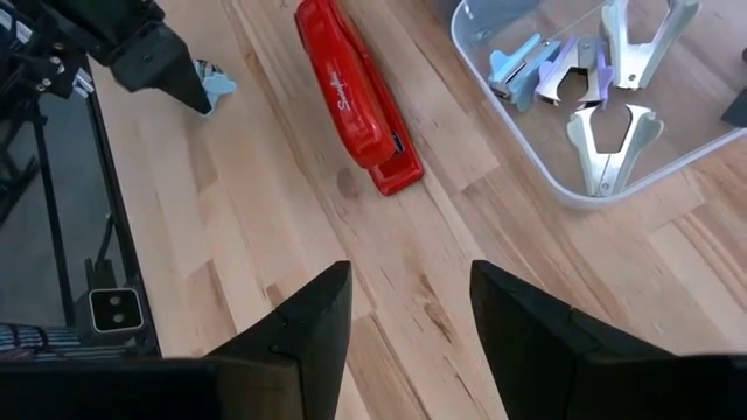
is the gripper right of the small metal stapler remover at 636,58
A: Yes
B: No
B
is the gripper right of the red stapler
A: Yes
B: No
A
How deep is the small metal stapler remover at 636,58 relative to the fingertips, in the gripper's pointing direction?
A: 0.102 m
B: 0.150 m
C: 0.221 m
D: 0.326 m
B
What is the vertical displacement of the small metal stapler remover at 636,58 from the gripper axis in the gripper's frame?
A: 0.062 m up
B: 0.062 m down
A
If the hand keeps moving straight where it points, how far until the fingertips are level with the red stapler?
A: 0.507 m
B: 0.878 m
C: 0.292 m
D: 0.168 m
D
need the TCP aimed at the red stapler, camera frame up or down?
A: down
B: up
B
